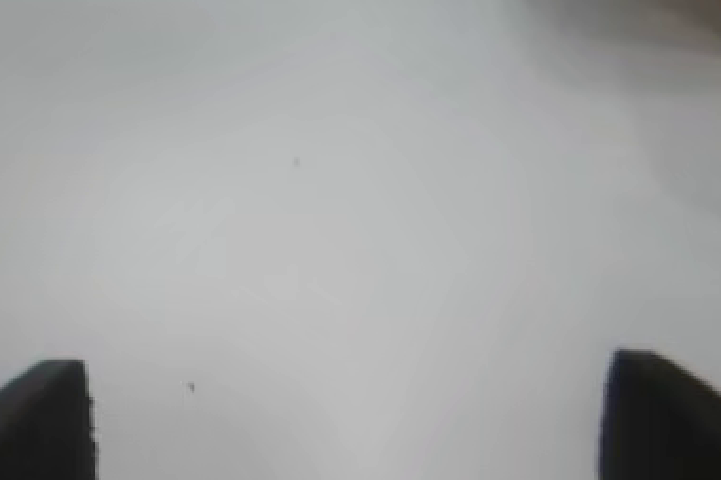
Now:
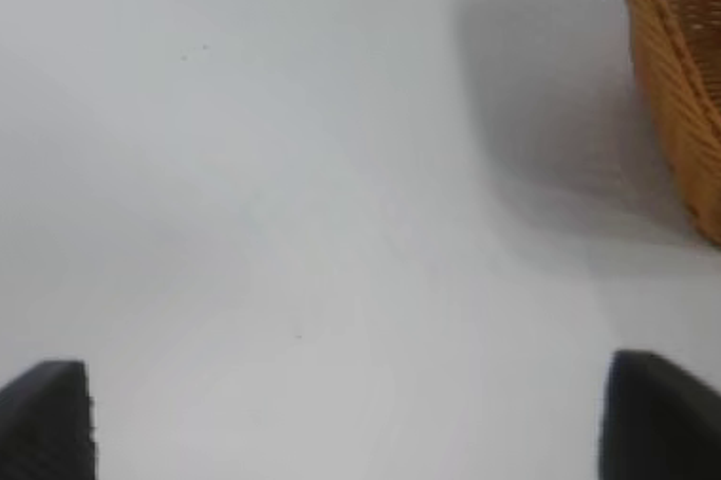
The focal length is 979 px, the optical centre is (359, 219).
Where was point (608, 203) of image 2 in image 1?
[647, 0]
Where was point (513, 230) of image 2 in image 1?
[537, 33]
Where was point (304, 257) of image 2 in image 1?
[300, 65]
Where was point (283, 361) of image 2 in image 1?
[277, 187]
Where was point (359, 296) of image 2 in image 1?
[362, 113]
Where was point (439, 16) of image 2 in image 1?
out of view
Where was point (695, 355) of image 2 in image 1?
out of view
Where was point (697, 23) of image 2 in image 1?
out of view
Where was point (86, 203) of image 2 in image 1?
out of view
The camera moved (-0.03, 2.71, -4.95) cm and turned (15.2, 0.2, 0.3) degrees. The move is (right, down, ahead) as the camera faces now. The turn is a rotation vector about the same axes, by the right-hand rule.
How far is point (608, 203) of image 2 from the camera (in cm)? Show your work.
In image 1: (647, 0)
Lens distortion: small
Corrected for the turn = (647, 0) rotated by (-15.2, -0.2, -0.3) degrees = (636, 262)
Shift in y = 262 - 203 = 59 px
Pixels from centre = 262 - 219 = 43 px
Depth = (focal length * move down - pixels from centre * move ahead) / shift = (979 * 2.71 - 43 * (-4.95)) / 59 = (2653.09 - (-212.85)) / 59 = 2865.94 / 59 = 48.6 cm
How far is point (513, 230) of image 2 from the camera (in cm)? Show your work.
In image 1: (537, 33)
Lens distortion: small
Corrected for the turn = (537, 33) rotated by (-15.2, -0.2, -0.3) degrees = (531, 294)
Shift in y = 294 - 230 = 64 px
Pixels from centre = 294 - 219 = 75 px
Depth = (focal length * move down - pixels from centre * move ahead) / shift = (979 * 2.71 - 75 * (-4.95)) / 64 = (2653.09 - (-371.25)) / 64 = 3024.34 / 64 = 47.3 cm
